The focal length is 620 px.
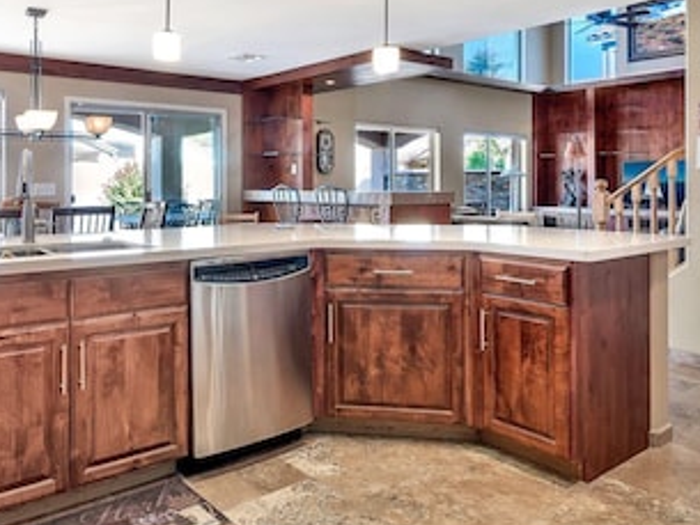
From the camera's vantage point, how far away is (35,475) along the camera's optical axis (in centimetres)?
206

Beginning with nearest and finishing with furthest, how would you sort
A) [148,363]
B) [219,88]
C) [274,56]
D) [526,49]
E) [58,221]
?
1. [148,363]
2. [58,221]
3. [274,56]
4. [219,88]
5. [526,49]

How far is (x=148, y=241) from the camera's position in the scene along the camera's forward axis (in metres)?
2.62

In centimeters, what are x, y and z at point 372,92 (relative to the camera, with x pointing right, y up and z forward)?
(28, 233, 836)

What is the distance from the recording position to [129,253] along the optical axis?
7.23ft

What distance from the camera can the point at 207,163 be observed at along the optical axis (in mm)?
7487

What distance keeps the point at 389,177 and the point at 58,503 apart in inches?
282

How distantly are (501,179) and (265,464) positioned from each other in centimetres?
862

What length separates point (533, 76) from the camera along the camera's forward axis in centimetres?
970

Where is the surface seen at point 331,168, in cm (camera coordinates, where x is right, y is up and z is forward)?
(-27, 124, 802)

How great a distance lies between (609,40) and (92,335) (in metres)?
9.28

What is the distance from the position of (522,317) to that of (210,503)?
55.3 inches

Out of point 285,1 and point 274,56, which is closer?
point 285,1

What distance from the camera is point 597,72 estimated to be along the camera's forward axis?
952 cm

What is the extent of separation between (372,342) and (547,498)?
34.9 inches

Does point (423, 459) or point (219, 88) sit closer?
point (423, 459)

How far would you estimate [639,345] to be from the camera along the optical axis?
2.83 meters

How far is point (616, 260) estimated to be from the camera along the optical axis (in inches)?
104

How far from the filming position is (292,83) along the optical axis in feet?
23.4

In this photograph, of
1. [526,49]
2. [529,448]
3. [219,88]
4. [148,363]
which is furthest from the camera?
[526,49]

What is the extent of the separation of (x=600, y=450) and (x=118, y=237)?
2199mm

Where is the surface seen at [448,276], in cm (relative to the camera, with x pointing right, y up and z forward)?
(41, -5, 281)

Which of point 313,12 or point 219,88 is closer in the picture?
point 313,12
